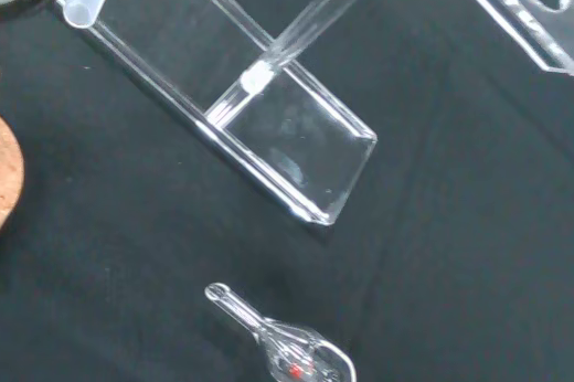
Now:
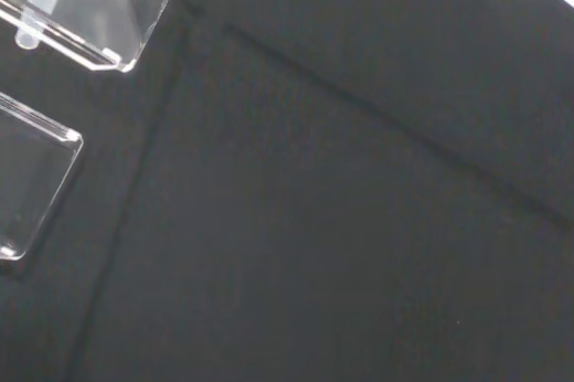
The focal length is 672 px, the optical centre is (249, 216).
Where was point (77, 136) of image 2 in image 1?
[372, 134]
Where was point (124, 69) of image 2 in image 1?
[573, 75]
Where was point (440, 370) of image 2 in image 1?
out of view
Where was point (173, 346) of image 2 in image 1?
[429, 332]
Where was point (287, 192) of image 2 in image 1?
[518, 224]
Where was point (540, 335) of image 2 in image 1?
out of view
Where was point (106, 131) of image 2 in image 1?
[389, 136]
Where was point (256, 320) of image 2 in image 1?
[491, 329]
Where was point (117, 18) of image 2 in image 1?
[569, 35]
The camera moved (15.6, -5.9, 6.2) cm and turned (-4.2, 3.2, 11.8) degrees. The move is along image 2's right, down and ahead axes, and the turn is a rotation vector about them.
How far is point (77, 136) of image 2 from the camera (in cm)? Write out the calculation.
In image 1: (372, 134)
Lens distortion: small
Without the rotation = (372, 134) rotated by (4.2, -3.2, -11.8) degrees = (311, 65)
Disparity in x = 311 − 77 = 234 px
Pixels from centre = 311 − 249 = 62 px
Depth = (focal length × move right − pixels from centre × move ahead) ÷ disparity = (672 × 15.6 − 62 × 6.2) ÷ 234 = (10483.2 − 384.4) ÷ 234 = 10098.8 ÷ 234 = 43.2 cm
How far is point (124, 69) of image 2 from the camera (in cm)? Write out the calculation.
In image 1: (573, 75)
Lens distortion: small
Without the rotation = (573, 75) rotated by (4.2, -3.2, -11.8) degrees = (494, -33)
Disparity in x = 494 − 124 = 370 px
Pixels from centre = 494 − 249 = 245 px
Depth = (focal length × move right − pixels from centre × move ahead) ÷ disparity = (672 × 15.6 − 245 × 6.2) ÷ 370 = (10483.2 − 1519) ÷ 370 = 8964.2 ÷ 370 = 24.2 cm
